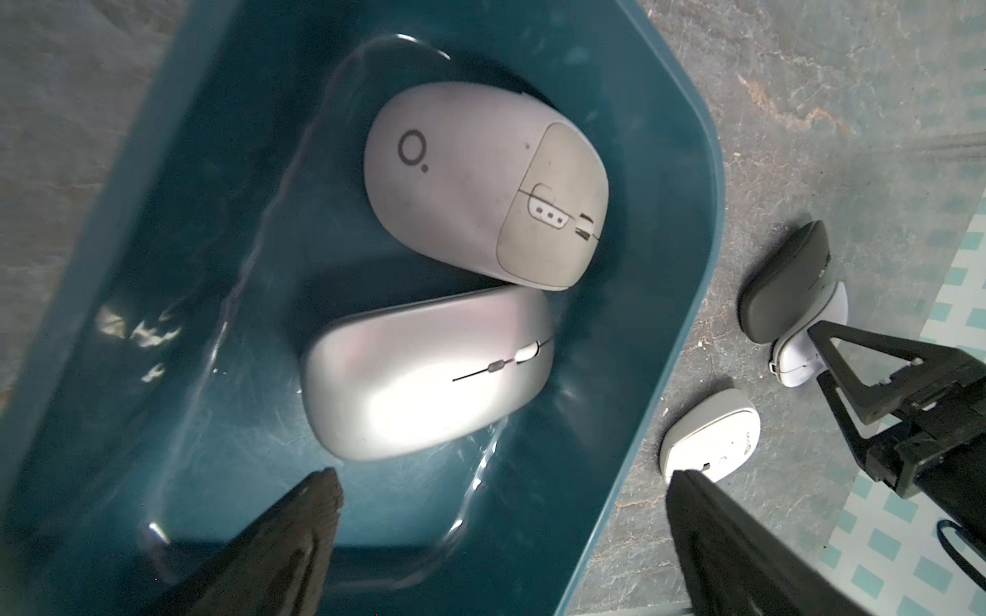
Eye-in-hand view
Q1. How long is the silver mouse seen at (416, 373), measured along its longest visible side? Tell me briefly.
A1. Somewhere around 107 mm.

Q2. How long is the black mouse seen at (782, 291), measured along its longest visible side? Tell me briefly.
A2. Somewhere around 101 mm.

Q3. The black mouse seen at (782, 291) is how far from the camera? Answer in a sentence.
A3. The depth is 263 mm.

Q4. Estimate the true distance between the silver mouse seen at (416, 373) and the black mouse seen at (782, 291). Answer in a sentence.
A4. That's roughly 282 mm.

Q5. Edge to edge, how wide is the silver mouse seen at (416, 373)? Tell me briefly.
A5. Something like 55 mm.

